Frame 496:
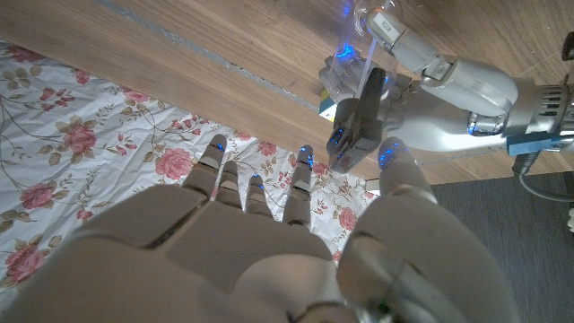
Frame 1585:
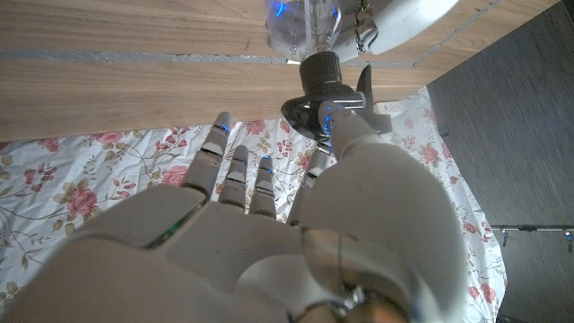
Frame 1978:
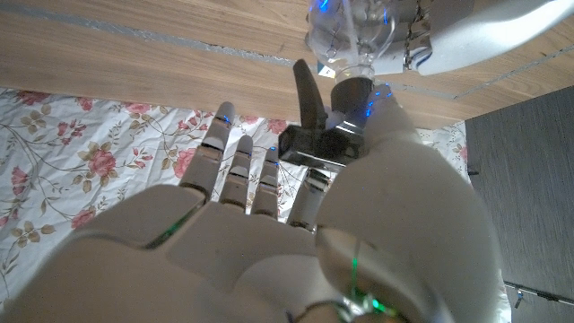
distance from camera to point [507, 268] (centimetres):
141
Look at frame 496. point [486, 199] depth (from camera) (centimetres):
152
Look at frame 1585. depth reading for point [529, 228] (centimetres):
137
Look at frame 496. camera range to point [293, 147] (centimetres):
66
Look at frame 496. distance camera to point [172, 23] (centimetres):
30
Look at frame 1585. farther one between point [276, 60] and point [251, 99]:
point [251, 99]
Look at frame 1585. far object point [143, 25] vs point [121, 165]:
point [121, 165]
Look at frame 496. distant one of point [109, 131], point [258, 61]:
point [109, 131]
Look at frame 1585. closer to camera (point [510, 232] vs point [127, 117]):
point [127, 117]
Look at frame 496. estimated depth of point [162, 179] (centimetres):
50
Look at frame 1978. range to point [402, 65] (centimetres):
17
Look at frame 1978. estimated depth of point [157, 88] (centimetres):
44
